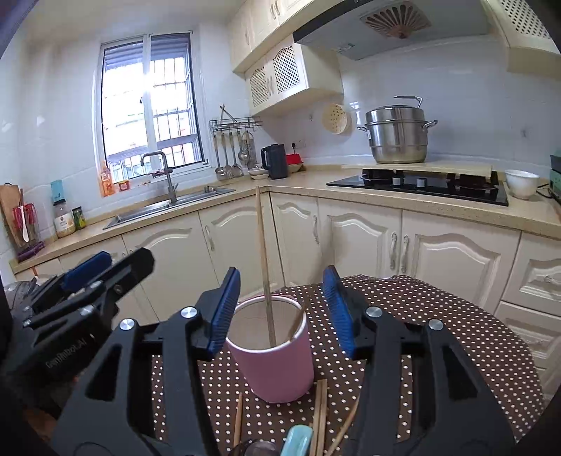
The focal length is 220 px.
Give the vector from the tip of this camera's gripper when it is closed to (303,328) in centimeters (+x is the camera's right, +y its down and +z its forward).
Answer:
(1.8, 5.9, 4.1)

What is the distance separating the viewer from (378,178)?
2.814ft

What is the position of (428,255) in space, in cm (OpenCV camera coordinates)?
(45.7, 11.6, 55.3)

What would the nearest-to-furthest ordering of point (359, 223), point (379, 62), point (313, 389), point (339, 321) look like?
point (339, 321) → point (313, 389) → point (359, 223) → point (379, 62)

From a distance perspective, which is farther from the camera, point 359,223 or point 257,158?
point 257,158

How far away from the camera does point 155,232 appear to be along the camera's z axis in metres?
0.935

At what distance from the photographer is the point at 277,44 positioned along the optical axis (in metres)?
1.135

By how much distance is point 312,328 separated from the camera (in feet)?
0.967

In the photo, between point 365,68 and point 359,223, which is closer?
point 359,223

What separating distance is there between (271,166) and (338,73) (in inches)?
31.26

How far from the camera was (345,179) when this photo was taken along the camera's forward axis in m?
1.008

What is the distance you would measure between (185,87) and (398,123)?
5.466ft

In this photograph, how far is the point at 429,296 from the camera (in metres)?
0.291

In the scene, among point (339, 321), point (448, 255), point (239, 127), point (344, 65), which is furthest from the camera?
point (239, 127)

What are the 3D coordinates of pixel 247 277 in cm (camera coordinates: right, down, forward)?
(-20.7, 36.3, 126.7)

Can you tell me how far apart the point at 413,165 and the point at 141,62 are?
2.072 m

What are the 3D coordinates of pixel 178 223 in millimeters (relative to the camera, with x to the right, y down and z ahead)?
(-513, 27, 998)

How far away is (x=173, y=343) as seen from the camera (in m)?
0.061

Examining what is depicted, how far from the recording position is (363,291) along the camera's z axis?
35.7 cm

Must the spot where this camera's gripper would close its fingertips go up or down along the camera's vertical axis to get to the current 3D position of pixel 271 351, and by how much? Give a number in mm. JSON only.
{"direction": "down", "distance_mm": 74}

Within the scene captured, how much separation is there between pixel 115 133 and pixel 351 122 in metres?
1.748

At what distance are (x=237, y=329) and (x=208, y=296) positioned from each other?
0.431 feet

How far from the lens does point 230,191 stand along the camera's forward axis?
4.109ft

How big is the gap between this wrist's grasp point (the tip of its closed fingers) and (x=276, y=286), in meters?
1.351

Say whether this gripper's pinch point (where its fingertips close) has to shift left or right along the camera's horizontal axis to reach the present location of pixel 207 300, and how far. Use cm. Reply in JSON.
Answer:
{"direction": "left", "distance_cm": 3.5}

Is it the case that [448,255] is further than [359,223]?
No

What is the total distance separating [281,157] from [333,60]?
779mm
